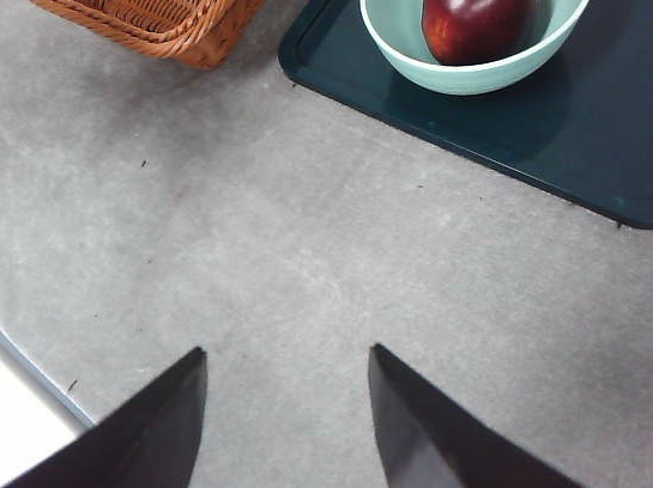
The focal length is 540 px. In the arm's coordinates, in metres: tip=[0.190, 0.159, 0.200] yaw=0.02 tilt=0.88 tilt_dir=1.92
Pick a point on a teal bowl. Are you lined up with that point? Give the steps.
Teal bowl: at (471, 78)
Where the gripper would land if lowered straight down: (409, 435)
Offset right in the picture ≈ 0.055 m
Offset up in the picture ≈ 0.166 m
Picture right, in the arm's axes = (cos(yaw), sin(yaw)) = (cos(0.02), sin(0.02)) = (1.000, 0.020)
Picture up, in the arm's axes = (-sin(yaw), cos(yaw)) = (-0.020, 1.000)
Move = offset right * picture right + offset up * picture up = 0.055 * (1.000, 0.020) + 0.166 * (-0.020, 1.000) = (0.052, 0.167) m
Goal = tip + move = (0.190, 0.159) + (0.052, 0.167) = (0.242, 0.326) m
Length of the move = sqrt(0.052^2 + 0.167^2) = 0.175 m
Lined up (within 0.02 m)? 0.175 >= 0.02, so no
